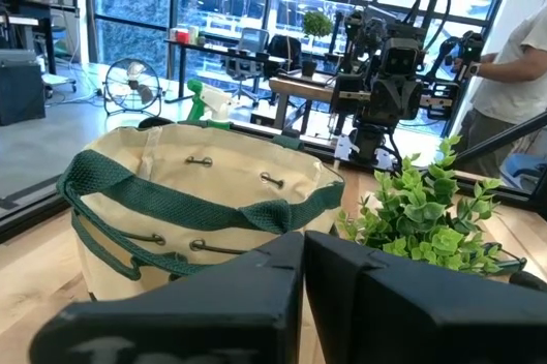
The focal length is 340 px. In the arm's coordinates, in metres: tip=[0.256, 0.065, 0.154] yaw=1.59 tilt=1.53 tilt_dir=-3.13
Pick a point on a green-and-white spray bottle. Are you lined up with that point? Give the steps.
Green-and-white spray bottle: pixel (212, 99)
Where the gripper would land if lowered vertically: below the picture
Offset right in the picture ≈ -0.091 m
Offset up in the picture ≈ 0.360 m
Picture right, in the arm's axes = (cos(yaw), sin(yaw)) = (cos(1.59), sin(1.59)) = (-0.019, 1.000)
Picture up, in the arm's axes = (-sin(yaw), cos(yaw)) = (-1.000, -0.019)
Move = offset right · picture right + offset up · picture up = -0.091 · (-0.019, 1.000) + 0.360 · (-1.000, -0.019) = (-0.358, -0.098) m
Goal = tip + move = (0.256, 0.065) + (-0.358, -0.098) = (-0.102, -0.033) m
Length of the move = √((-0.358)² + (-0.098)²) = 0.371 m
Lined up (within 0.02 m)? 0.371 ≥ 0.02, so no
